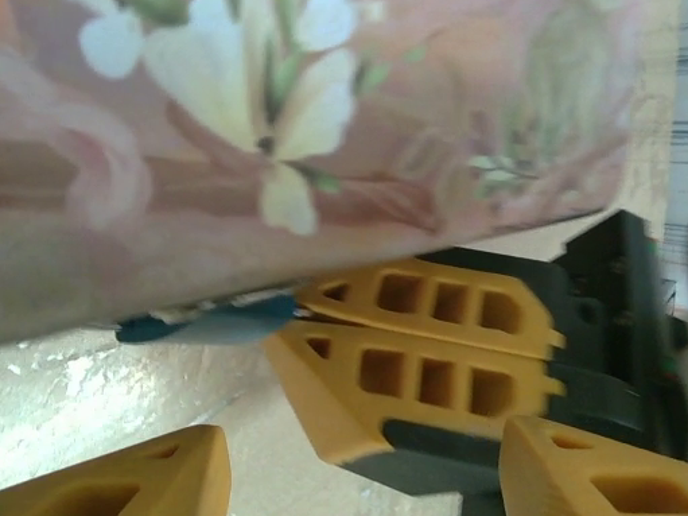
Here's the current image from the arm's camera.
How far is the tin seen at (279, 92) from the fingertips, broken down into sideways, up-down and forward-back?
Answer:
Left by 0.9 cm / up by 6.3 cm / back by 1.1 cm.
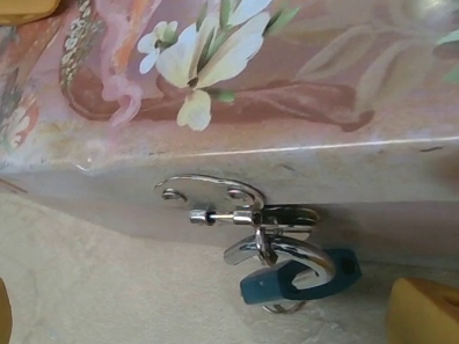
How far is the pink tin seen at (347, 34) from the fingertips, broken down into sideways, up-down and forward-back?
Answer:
Right by 2.1 cm / up by 5.6 cm / back by 0.3 cm.
